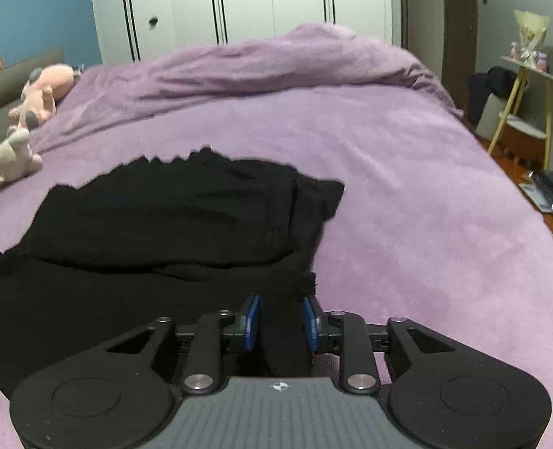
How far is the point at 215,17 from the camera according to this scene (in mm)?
1593

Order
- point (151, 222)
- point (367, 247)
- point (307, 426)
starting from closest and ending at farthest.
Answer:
1. point (307, 426)
2. point (367, 247)
3. point (151, 222)

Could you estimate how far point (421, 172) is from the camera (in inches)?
11.62

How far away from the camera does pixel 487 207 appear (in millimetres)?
235

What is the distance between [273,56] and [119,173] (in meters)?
0.552

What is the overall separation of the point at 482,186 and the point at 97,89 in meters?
1.361

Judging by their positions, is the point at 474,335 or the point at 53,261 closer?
the point at 474,335

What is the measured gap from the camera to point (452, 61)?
2.329 meters

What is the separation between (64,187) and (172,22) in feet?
6.683

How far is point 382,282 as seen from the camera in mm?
190

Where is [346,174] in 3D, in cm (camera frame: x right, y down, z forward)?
(8.1, -5.9, 30.7)

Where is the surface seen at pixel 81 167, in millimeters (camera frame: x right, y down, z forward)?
(-432, -132, 491)

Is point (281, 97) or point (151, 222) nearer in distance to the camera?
point (151, 222)

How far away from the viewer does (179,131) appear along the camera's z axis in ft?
1.727

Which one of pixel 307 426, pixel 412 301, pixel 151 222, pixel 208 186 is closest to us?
pixel 307 426

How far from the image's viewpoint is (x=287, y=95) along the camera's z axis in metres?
0.653

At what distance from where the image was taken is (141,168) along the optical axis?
0.371 meters

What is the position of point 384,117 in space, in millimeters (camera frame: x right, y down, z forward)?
(198, -199, 453)

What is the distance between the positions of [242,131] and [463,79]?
10.080 feet

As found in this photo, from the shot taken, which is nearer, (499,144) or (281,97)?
(281,97)

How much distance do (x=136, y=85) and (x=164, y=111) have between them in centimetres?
19.4

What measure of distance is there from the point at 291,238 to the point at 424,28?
3.744 metres

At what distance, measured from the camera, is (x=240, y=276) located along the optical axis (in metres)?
0.188
